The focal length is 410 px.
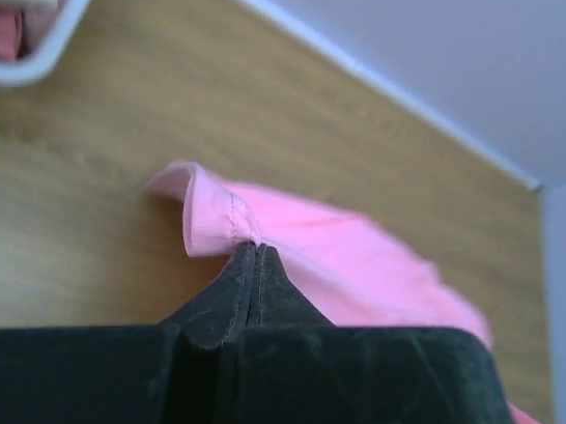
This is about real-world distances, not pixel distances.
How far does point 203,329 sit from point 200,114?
0.447 meters

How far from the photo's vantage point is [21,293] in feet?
1.155

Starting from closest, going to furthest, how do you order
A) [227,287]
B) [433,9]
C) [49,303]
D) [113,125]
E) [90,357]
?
[90,357] < [227,287] < [49,303] < [113,125] < [433,9]

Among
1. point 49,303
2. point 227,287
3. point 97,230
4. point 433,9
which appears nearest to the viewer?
point 227,287

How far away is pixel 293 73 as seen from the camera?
1.931 ft

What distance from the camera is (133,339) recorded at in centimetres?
3.4

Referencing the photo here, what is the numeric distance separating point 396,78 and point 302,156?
0.822ft

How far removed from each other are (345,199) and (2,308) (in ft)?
1.379

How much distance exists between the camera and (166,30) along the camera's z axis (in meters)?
0.493

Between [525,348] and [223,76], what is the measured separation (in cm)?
68.3

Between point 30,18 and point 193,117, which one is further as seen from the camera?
point 193,117

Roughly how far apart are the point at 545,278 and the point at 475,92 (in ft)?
1.364

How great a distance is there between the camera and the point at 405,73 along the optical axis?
0.662m

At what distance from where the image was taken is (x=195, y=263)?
1.451 feet

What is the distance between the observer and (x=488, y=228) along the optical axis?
75.1 cm

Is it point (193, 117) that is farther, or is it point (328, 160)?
point (328, 160)

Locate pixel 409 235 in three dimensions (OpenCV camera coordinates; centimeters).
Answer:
(19.7, 3.7, 63.3)

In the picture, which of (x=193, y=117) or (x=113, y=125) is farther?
(x=193, y=117)

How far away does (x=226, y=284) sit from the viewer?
0.103 metres

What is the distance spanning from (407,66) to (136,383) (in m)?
0.697

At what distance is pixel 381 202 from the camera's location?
24.38 inches

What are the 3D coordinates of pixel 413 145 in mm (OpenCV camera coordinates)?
(221, -113, 693)

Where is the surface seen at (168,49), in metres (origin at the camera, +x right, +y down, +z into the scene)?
(-0.140, -0.199, 0.489)
